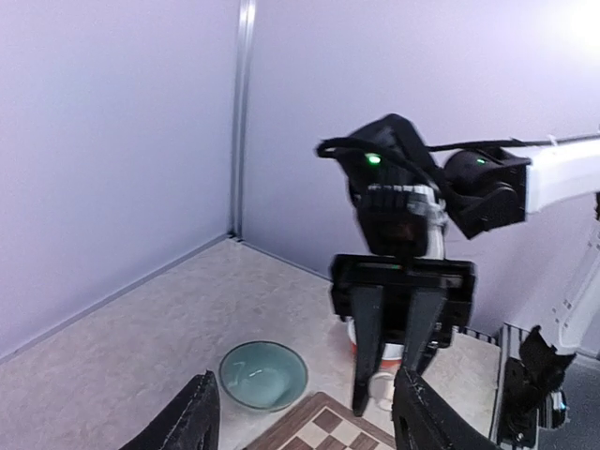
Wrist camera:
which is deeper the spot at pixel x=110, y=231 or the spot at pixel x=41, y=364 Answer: spot at pixel x=110, y=231
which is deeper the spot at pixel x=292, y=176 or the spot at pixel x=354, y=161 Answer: spot at pixel x=292, y=176
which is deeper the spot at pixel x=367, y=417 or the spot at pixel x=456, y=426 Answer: spot at pixel x=367, y=417
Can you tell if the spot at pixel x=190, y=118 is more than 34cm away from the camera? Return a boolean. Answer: true
